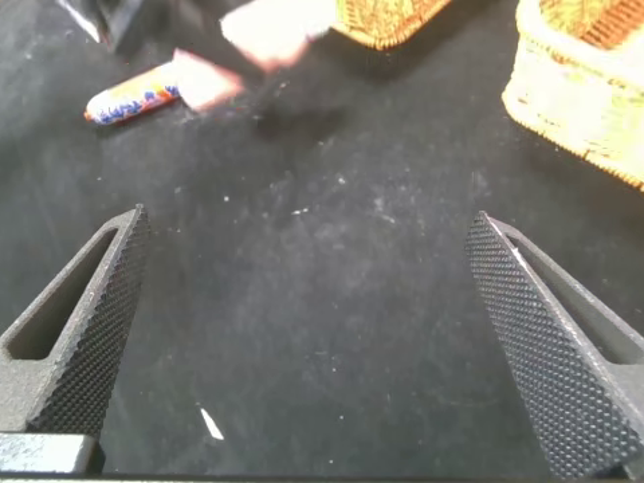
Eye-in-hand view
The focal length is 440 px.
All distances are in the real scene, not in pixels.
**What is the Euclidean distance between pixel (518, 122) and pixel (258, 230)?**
18.5 cm

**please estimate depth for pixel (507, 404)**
22.6 cm

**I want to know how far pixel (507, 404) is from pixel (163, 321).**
21.4 cm

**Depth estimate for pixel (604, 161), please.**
26.3 cm

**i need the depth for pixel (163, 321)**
29.2 cm

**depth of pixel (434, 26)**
35.0 cm

